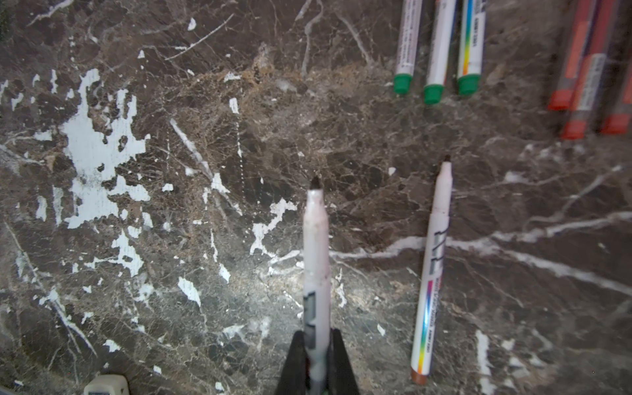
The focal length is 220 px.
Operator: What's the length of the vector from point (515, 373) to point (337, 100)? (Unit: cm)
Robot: 19.2 cm
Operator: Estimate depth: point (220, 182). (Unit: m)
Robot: 0.172 m
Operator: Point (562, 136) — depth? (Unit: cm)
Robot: 11.8 cm
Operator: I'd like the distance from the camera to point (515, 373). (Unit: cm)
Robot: 13.4 cm
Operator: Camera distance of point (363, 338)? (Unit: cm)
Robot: 15.4 cm
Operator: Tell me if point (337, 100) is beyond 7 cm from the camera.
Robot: yes
